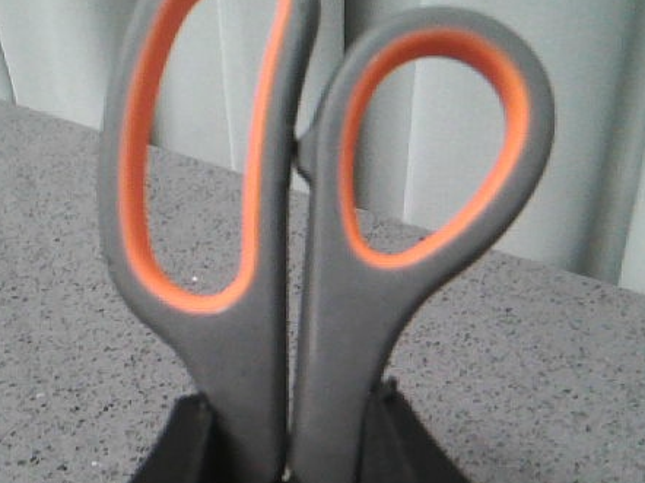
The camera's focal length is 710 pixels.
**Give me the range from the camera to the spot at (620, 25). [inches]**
about 13.0in

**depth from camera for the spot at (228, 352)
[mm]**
about 113mm

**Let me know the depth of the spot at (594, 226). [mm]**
about 378mm

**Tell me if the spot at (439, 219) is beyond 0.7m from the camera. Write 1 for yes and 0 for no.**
0

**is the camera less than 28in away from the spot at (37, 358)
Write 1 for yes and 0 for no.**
1

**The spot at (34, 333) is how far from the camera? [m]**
about 0.318m

